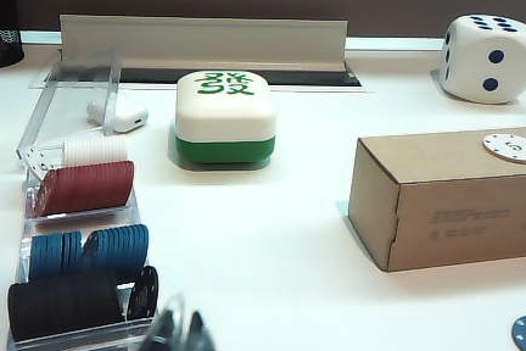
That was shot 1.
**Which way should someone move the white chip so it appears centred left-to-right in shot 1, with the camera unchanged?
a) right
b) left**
b

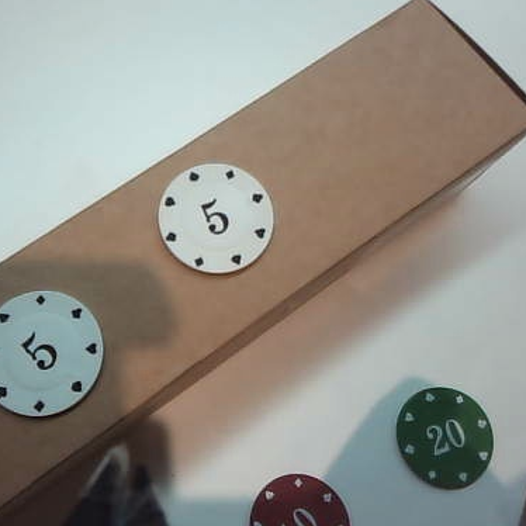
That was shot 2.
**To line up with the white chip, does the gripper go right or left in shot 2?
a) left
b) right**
a

